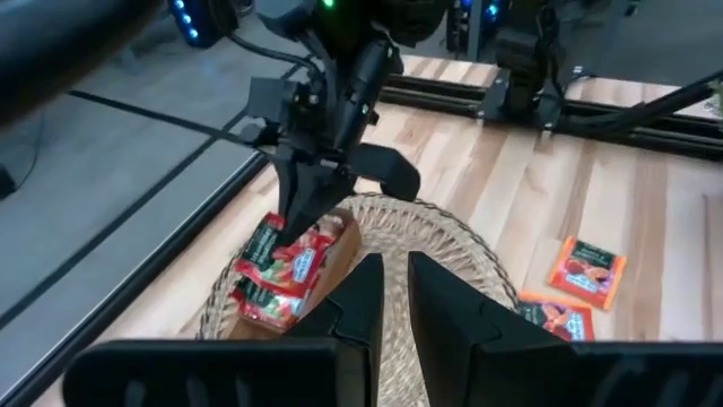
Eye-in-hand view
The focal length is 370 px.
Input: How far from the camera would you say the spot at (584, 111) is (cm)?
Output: It's about 59.2 cm away.
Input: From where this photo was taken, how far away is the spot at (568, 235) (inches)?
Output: About 18.2 in from the camera.
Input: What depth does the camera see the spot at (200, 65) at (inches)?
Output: Somewhere near 112.9 in.
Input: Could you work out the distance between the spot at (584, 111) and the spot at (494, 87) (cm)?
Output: Just about 15.3 cm.
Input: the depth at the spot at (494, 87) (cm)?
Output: 65.7 cm, roughly.
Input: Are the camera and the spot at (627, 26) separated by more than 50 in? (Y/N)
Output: Y.
